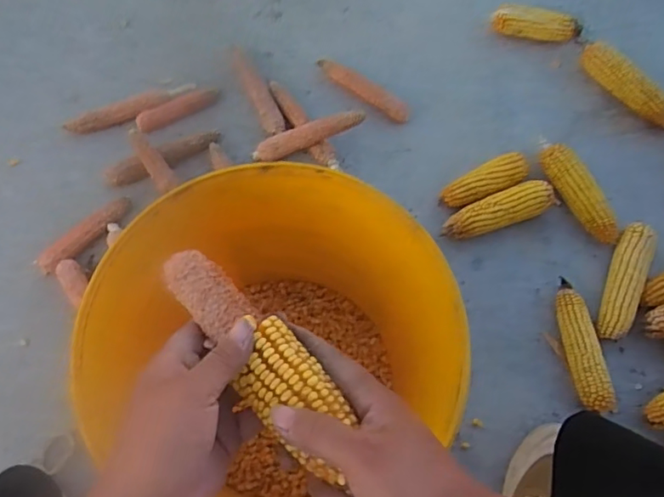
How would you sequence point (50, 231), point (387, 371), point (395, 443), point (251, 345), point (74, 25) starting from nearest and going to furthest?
point (395, 443)
point (251, 345)
point (387, 371)
point (50, 231)
point (74, 25)

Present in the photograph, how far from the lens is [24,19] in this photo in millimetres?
906

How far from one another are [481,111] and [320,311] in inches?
16.89

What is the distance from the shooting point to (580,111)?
0.907 metres

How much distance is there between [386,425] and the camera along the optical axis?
29.5 cm

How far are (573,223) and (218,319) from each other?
0.663m

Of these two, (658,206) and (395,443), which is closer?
(395,443)

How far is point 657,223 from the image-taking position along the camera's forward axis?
0.837 m

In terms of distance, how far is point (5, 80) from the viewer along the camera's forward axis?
863mm

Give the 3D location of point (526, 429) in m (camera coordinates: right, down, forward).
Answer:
(0.249, 0.231, 0.707)

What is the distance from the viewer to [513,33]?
0.934 metres

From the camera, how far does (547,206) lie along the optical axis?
81.9 centimetres

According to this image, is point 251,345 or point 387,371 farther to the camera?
point 387,371

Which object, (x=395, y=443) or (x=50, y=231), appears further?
(x=50, y=231)

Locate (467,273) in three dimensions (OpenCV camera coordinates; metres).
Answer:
(0.196, 0.036, 0.799)

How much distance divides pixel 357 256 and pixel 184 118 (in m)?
0.433

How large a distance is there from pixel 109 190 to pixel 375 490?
2.180ft

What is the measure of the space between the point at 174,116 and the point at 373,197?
495 mm

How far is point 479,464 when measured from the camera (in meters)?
0.706

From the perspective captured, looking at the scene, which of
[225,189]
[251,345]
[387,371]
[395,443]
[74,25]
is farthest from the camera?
[74,25]

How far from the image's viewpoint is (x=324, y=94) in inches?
35.12

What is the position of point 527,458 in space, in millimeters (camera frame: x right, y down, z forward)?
(239, 257, 677)

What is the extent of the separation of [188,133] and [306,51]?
245mm
